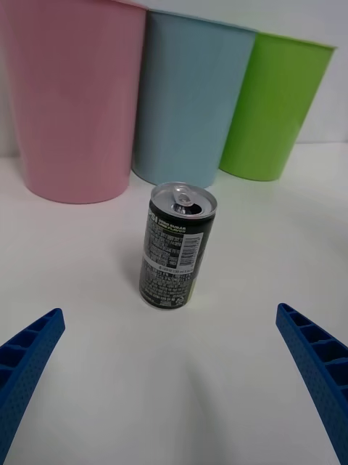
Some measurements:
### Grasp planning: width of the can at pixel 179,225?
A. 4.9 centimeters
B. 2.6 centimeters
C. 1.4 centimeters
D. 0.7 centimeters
A

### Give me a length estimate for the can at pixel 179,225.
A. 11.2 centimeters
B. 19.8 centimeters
A

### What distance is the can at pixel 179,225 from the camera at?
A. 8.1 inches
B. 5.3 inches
A

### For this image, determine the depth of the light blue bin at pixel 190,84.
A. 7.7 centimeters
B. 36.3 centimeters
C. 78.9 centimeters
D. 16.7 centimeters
B

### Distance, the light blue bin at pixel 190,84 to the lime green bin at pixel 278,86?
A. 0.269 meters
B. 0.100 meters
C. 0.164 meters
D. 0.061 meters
C

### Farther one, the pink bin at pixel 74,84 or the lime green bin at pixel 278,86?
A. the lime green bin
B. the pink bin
A

